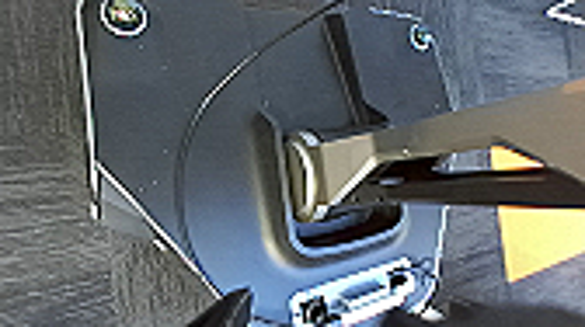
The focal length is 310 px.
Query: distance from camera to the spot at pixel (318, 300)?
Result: 45.0 cm
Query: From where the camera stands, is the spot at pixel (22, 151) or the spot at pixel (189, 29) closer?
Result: the spot at pixel (189, 29)
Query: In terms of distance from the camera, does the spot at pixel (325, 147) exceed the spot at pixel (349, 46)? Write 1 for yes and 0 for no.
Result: 0
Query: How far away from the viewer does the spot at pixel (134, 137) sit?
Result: 39.2 cm
